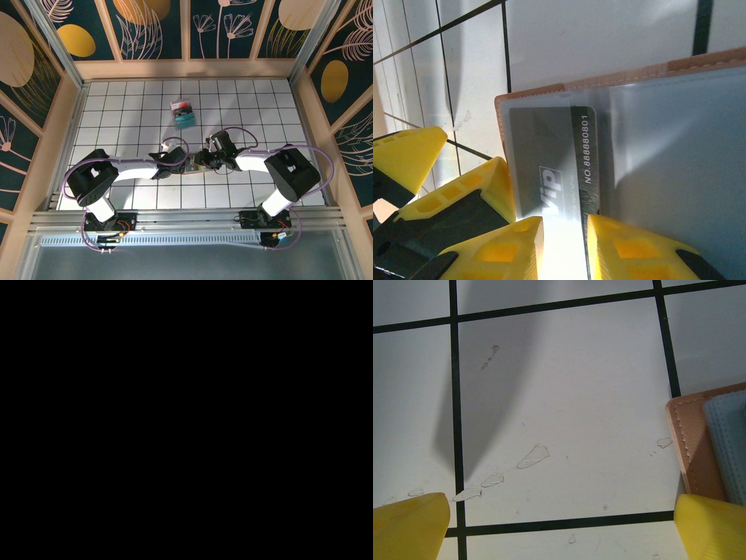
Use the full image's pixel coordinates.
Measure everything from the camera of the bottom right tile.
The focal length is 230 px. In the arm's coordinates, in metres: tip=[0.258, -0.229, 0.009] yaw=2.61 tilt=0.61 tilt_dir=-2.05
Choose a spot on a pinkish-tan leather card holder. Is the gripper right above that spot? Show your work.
Pinkish-tan leather card holder: at (690, 449)
Going straight down, the gripper lands at: (562, 502)
Offset right in the image ≈ 0.054 m
Offset up in the image ≈ 0.023 m
Image right, in the arm's axes = (cos(yaw), sin(yaw)) = (cos(2.61), sin(2.61)) = (-0.862, 0.507)
Image up, in the arm's axes = (-sin(yaw), cos(yaw)) = (-0.507, -0.862)
Move = offset right * image right + offset up * image up = 0.054 * (-0.862, 0.507) + 0.023 * (-0.507, -0.862) = (-0.058, 0.008) m
Goal = tip + move = (0.258, -0.229) + (-0.058, 0.008) = (0.200, -0.221) m
Distance to move = sqrt((-0.058)^2 + 0.008^2) = 0.059 m
Lined up (within 0.02 m)? 0.059 >= 0.02, so no
